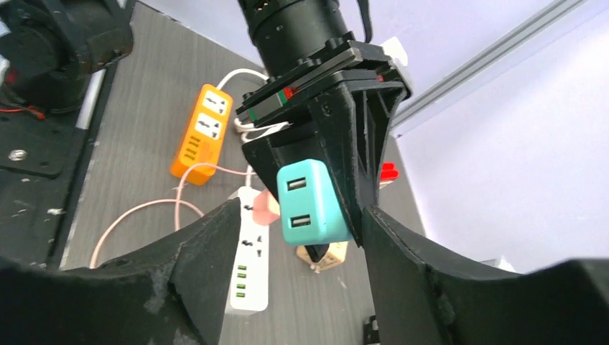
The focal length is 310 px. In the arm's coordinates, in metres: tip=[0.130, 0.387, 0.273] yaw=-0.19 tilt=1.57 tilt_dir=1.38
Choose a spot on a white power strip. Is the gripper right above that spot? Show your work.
White power strip: pixel (248, 291)
Where the gripper would land: (299, 208)
Offset right in the image ≈ 0.103 m (measured parallel to the ground, though from here the point appears left of the landing spot)
Offset up in the image ≈ 0.040 m (measured parallel to the ground, though from here the point appears below the landing spot)
Image right, in the arm's axes = (cos(yaw), sin(yaw)) = (cos(-0.19), sin(-0.19)) = (0.982, -0.189)
Image up, in the arm's axes = (-sin(yaw), cos(yaw)) = (0.189, 0.982)
Move = offset right * image right + offset up * image up = 0.103 * (0.982, -0.189) + 0.040 * (0.189, 0.982) = (0.109, 0.020) m
Goal = tip + move = (0.130, 0.387) + (0.109, 0.020) = (0.239, 0.407) m
Distance to move = sqrt(0.109^2 + 0.020^2) = 0.111 m
Lined up (within 0.02 m)? 0.111 >= 0.02, so no
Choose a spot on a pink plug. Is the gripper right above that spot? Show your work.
Pink plug: pixel (265, 210)
Where the gripper would land: (299, 208)
Offset right in the image ≈ 0.095 m (measured parallel to the ground, though from here the point appears left of the landing spot)
Offset up in the image ≈ 0.132 m
Image right, in the arm's axes = (cos(yaw), sin(yaw)) = (cos(-0.19), sin(-0.19)) = (0.982, -0.189)
Image up, in the arm's axes = (-sin(yaw), cos(yaw)) = (0.189, 0.982)
Move = offset right * image right + offset up * image up = 0.095 * (0.982, -0.189) + 0.132 * (0.189, 0.982) = (0.118, 0.112) m
Goal = tip + move = (0.130, 0.387) + (0.118, 0.112) = (0.248, 0.499) m
Distance to move = sqrt(0.118^2 + 0.112^2) = 0.163 m
Lined up (within 0.02 m)? 0.163 >= 0.02, so no
